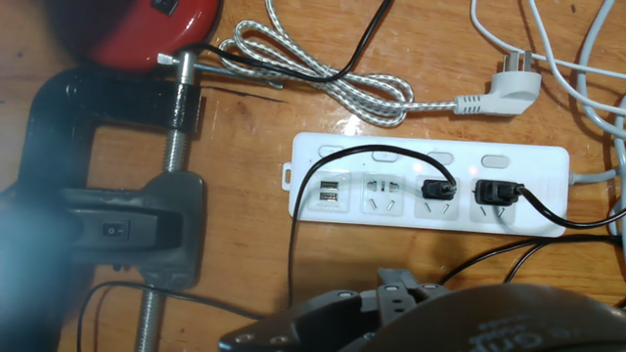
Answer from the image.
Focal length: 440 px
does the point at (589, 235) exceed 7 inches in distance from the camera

Yep.

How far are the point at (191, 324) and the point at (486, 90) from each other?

Approx. 12.6 inches.

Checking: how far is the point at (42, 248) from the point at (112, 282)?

Approx. 2.2 inches.

